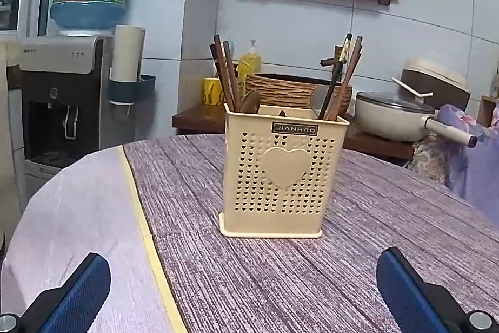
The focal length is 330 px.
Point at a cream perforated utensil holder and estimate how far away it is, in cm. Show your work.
Location: (281, 162)
Endpoints: (224, 169), (333, 176)
Apparent size = √((333 − 224)² + (176 − 169)²) = 109 px
Physical size ≈ 13.2 cm
Depth = focal length × physical size / apparent size = 330 × 13.2 / 109 = 40.0 cm
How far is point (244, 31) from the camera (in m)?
1.385
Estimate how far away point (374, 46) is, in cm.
130.5
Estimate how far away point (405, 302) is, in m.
0.085
